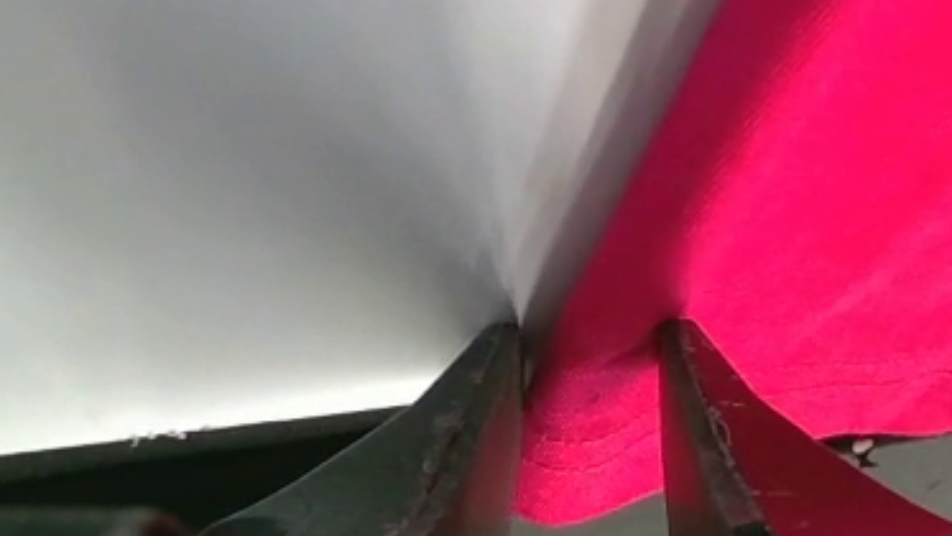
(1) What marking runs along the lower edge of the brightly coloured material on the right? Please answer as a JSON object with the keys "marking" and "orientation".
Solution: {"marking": "line of stitching", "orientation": "roughly parallel to the lower edge"}
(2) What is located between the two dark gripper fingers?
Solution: Bright pinkish-red fabric
(3) So how far away from us is the bunched hem @ (593,447) in this picture? (Unit: m)
Solution: 0.16 m
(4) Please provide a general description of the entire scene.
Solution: Two dark, worn gripper fingers extend from the bottom of the view and hold the lower edge of a bright pinkish-red fabric. A smooth white or pale grey surface, apparently also fabric, fills the left side and gathers into folds near the gripper. A dark area lies beneath the pale material, and a grey surface is visible at the lower right.
